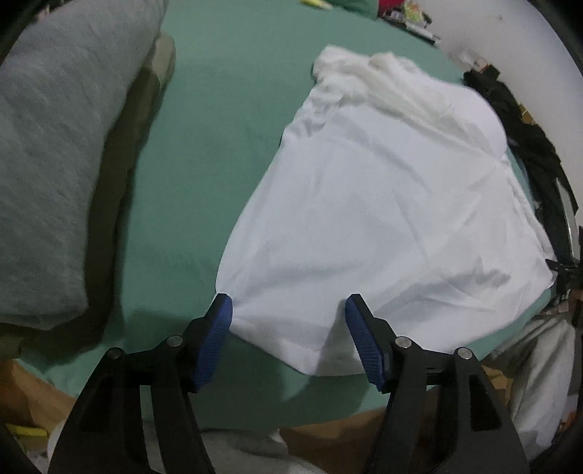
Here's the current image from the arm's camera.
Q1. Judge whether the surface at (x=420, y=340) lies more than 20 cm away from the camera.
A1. No

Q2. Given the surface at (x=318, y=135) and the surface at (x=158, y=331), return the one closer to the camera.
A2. The surface at (x=158, y=331)

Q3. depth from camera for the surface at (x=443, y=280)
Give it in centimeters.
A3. 13.0 cm

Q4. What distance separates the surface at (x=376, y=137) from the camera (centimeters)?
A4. 15.8 cm

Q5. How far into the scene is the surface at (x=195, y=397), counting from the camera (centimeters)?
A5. 9.8 cm

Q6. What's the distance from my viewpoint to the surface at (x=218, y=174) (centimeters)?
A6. 14.3 cm

